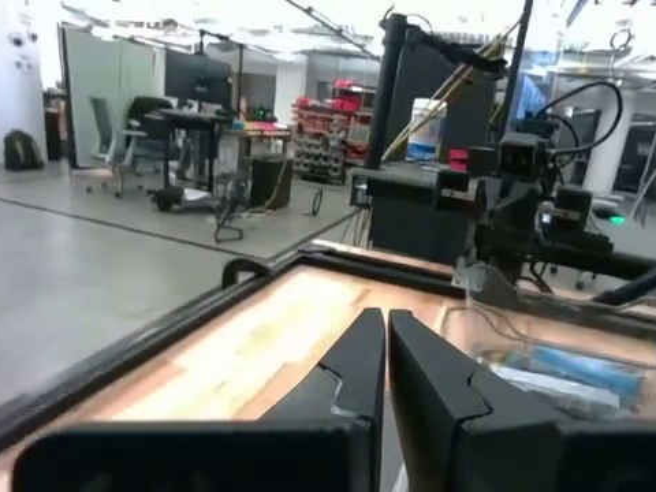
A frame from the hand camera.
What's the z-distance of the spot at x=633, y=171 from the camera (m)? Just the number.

3.606

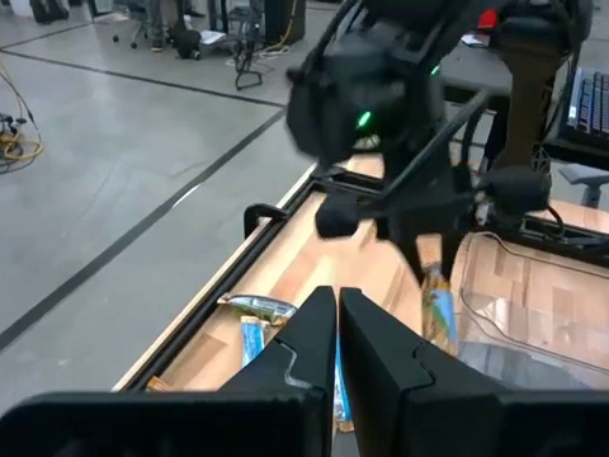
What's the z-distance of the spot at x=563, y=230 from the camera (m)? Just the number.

0.717

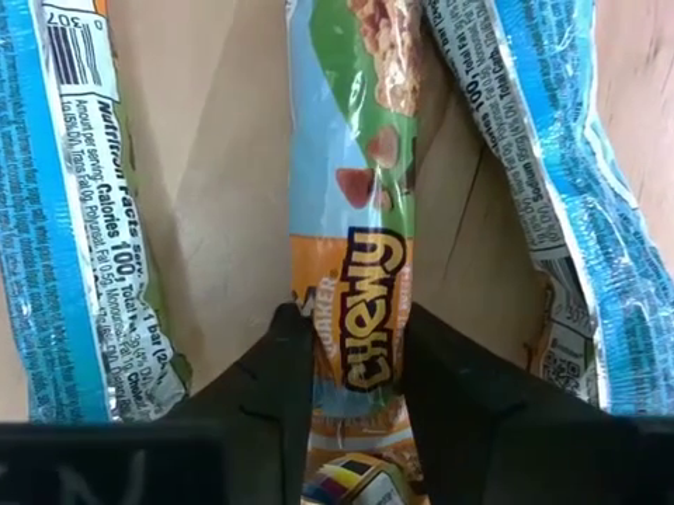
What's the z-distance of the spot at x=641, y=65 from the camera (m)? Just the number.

0.113

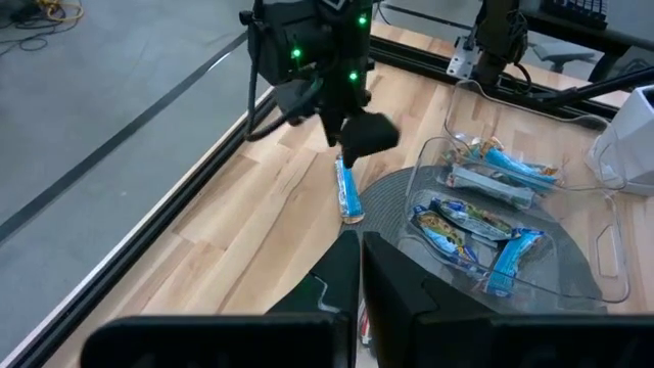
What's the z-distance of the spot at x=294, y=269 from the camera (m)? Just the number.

0.452

